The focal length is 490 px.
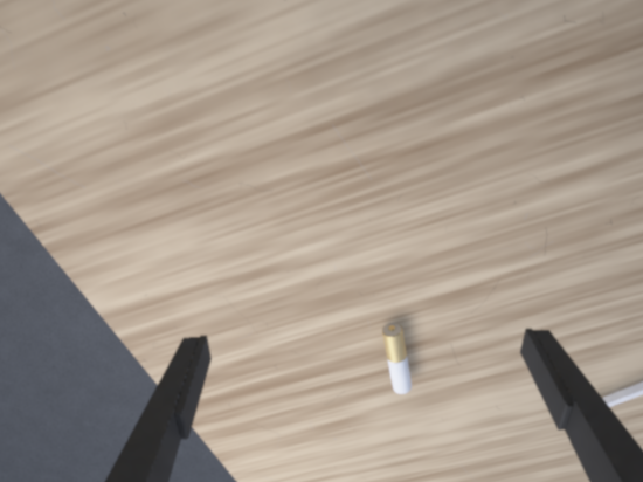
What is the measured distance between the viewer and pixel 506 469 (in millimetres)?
323

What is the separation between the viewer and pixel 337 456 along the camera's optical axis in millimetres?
315

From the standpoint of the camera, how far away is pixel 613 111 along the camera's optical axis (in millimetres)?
194

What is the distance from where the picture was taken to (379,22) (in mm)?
178

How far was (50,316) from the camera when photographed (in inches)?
52.84

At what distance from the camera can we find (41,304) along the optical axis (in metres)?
1.32

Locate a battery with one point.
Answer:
(396, 357)

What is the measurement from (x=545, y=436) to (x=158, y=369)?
240mm

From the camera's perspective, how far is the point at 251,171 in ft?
0.69

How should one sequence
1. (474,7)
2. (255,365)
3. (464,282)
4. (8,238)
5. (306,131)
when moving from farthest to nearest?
(8,238)
(255,365)
(464,282)
(306,131)
(474,7)

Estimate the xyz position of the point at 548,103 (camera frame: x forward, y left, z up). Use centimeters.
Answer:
(19.3, -9.1, 5.5)

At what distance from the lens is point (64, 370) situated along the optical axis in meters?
1.45

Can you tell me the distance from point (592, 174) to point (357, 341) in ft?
0.46

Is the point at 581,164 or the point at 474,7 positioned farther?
the point at 581,164

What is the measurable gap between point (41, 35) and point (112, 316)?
13.3cm

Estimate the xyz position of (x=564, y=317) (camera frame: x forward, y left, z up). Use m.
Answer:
(0.252, -0.127, -0.040)

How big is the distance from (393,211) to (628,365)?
17.3 cm

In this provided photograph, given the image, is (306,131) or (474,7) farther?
(306,131)
